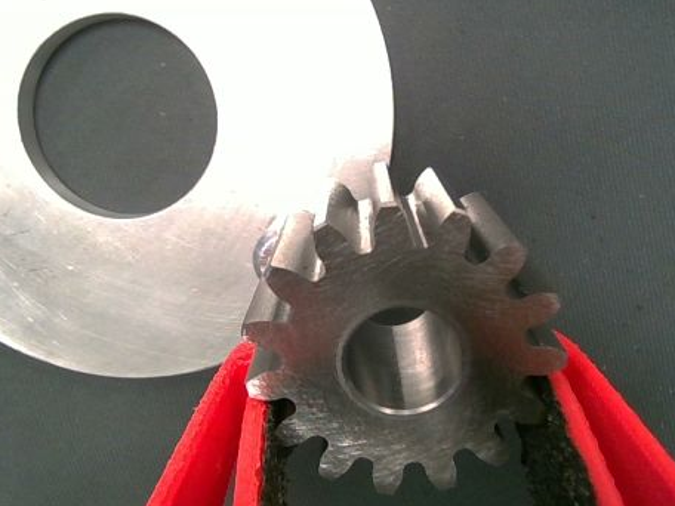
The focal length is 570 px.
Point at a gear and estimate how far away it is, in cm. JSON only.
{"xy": [430, 372], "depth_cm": 7.8}
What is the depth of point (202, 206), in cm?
14.5
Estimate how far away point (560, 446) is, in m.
0.07
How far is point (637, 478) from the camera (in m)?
0.07
